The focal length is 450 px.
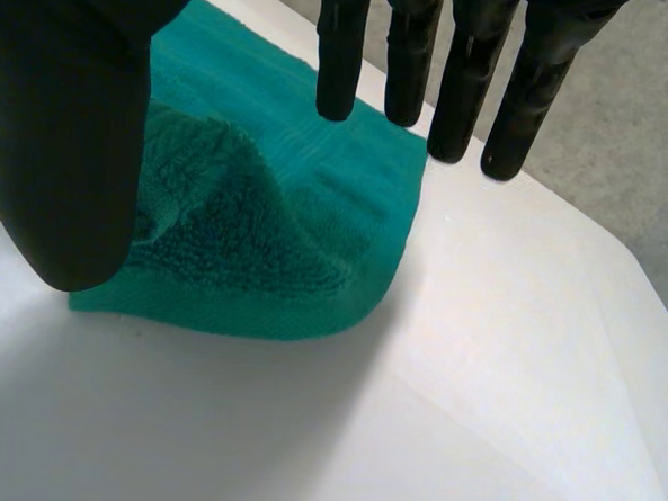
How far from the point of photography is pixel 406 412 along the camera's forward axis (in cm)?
16.6

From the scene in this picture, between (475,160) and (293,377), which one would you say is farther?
(475,160)

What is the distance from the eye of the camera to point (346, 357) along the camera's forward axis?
0.171 meters

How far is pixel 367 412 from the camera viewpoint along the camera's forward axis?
157 millimetres

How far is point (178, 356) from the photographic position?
0.135m

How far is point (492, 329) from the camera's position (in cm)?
24.3

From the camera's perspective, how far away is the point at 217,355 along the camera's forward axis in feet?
0.466

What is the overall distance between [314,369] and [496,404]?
0.297ft

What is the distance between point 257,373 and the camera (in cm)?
14.5

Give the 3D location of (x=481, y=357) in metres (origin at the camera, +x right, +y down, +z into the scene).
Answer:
(0.072, 0.052, 0.218)

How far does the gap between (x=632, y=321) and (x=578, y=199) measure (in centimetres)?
29.6

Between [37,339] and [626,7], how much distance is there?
2.214 feet

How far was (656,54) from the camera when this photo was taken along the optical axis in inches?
21.10

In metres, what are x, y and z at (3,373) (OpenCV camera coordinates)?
(-0.081, 0.030, 0.108)

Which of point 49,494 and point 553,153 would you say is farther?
point 553,153

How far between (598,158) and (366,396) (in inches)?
23.37

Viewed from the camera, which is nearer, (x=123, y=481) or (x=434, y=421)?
(x=123, y=481)
